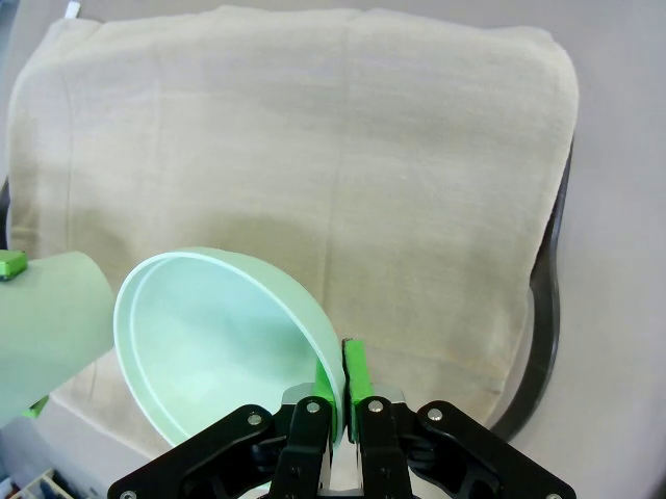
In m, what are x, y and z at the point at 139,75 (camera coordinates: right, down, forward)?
(-0.122, -0.115, 0.197)

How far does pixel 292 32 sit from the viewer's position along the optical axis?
164mm

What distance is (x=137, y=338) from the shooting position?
6.28 inches

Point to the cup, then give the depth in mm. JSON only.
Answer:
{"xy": [47, 333], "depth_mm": 146}

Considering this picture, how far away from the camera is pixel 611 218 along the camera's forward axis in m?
0.157

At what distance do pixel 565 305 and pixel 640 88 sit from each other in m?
0.126

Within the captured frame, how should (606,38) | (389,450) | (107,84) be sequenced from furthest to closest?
(107,84), (606,38), (389,450)

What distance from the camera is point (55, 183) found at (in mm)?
242

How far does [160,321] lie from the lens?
0.162 m

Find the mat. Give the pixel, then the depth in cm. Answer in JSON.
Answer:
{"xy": [311, 156], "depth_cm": 18.5}

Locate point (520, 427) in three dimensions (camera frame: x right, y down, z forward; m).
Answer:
(0.090, 0.081, 0.154)

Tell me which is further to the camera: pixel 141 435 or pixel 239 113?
pixel 141 435

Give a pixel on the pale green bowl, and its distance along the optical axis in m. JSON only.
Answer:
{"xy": [207, 343], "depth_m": 0.170}

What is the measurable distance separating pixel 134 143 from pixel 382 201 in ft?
0.533

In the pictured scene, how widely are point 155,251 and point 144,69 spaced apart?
0.117m

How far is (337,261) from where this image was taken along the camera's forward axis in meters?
0.192

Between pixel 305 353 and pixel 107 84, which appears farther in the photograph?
pixel 107 84

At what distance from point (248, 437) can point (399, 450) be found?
40mm

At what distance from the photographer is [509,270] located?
0.164 meters

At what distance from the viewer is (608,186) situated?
0.155 metres
